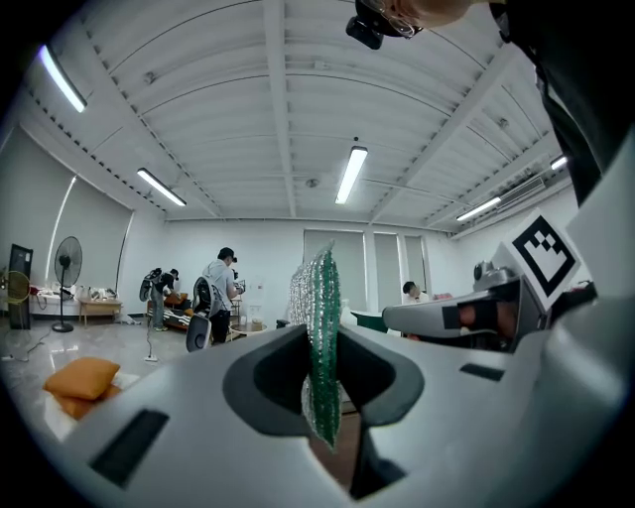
**Question:** Judging from the image, how far is the spot at pixel [271, 293] from the spot at pixel [436, 219]? Measure in feet.
**Answer:** Around 14.3 feet

**Question:** Estimate how far from the lens the spot at pixel [292, 214] is. Measure in feet.
**Answer:** Around 10.5 feet

**Question:** For the spot at pixel [196, 169] and the spot at pixel [318, 195], which is farther from the camera?
**Answer:** The spot at pixel [318, 195]

**Question:** How far is the spot at pixel [196, 169] from the spot at pixel [318, 195]? Measure in feet.
**Answer:** Around 7.2 feet

**Question:** From this vantage point, how far off is the spot at pixel [271, 293]? Measure in feet.
**Answer:** Around 9.8 feet

